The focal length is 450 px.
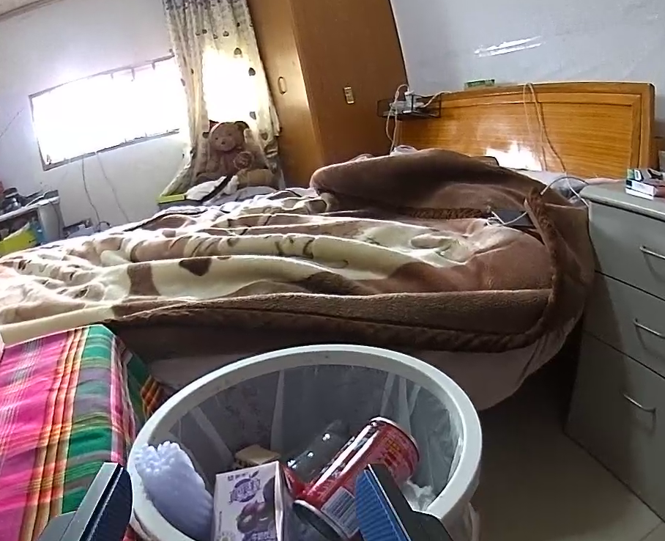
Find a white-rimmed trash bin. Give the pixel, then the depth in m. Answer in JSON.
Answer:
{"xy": [469, 431], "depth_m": 0.266}

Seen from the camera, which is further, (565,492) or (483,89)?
(483,89)

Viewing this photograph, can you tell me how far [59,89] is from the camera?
7.589 ft

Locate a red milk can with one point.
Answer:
(365,461)

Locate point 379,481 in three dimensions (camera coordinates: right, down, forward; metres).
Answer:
(0.013, 0.052, 0.105)

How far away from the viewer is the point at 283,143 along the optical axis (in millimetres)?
2708

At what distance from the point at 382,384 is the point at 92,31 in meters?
2.936

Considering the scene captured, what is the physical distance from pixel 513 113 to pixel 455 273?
3.147ft

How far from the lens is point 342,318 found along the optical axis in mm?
640

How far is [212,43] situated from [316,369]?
105.85 inches

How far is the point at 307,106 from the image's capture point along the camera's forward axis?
212.6 cm

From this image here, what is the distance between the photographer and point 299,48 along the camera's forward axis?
2.008 m

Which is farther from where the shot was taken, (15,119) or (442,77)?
(15,119)

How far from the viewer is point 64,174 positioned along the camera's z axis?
242.8cm

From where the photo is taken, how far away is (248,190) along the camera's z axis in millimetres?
2530

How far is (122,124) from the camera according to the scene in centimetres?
252.4

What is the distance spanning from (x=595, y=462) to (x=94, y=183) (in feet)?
9.298

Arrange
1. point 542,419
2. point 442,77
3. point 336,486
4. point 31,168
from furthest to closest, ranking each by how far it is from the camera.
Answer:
point 31,168, point 442,77, point 542,419, point 336,486

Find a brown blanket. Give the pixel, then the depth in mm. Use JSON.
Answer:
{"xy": [322, 270], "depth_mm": 755}

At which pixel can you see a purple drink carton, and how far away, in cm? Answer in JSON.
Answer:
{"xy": [249, 504], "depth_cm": 26.3}

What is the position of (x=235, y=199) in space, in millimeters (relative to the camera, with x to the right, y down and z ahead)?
(-515, -399, 2423)
